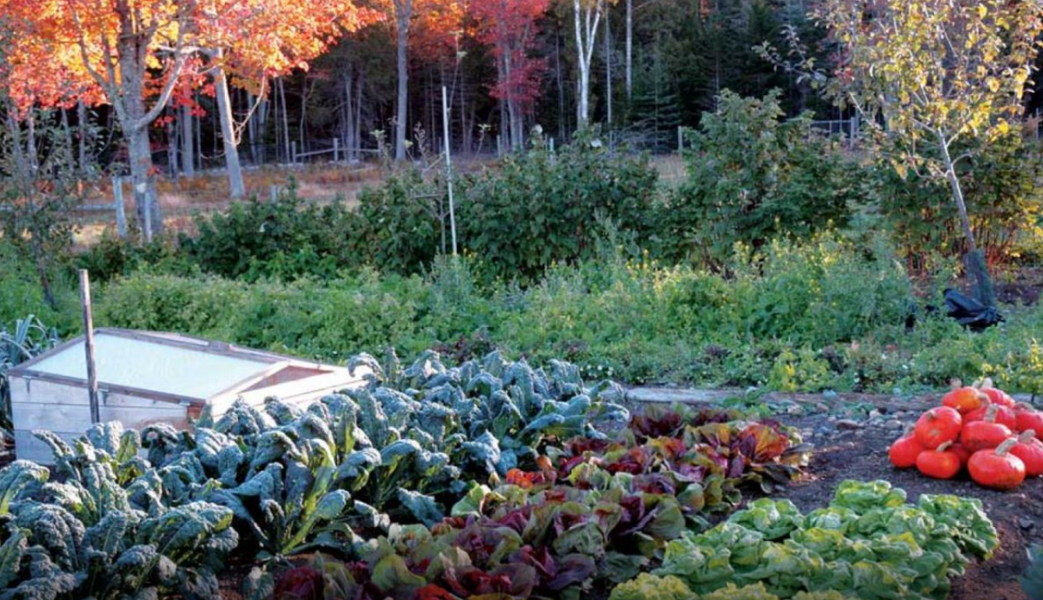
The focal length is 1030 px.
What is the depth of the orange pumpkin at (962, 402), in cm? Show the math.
Opposite edges: (943, 405), (979, 390)
Physical span ≈ 17.0 cm
Span in the image = √((979 - 943)² + (405 - 390)²) = 39 px
Depth = focal length · physical span / span in the image = 1030 · 17.0 / 39 = 449.0 cm
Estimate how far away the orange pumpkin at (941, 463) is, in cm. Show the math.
Opposite edges: (915, 462), (962, 462)
Physical span ≈ 19.0 cm
Span in the image = 962 - 915 = 47 px
Depth = focal length · physical span / span in the image = 1030 · 19.0 / 47 = 416.4 cm
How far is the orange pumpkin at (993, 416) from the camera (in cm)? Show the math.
Opposite edges: (962, 415), (1015, 423)
Physical span ≈ 22.6 cm
Span in the image = √((1015 - 962)² + (423 - 415)²) = 54 px
Depth = focal length · physical span / span in the image = 1030 · 22.6 / 54 = 431.1 cm
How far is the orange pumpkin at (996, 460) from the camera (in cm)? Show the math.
Opposite edges: (970, 477), (1021, 459)
Physical span ≈ 21.3 cm
Span in the image = √((1021 - 970)² + (477 - 459)²) = 54 px
Depth = focal length · physical span / span in the image = 1030 · 21.3 / 54 = 406.3 cm
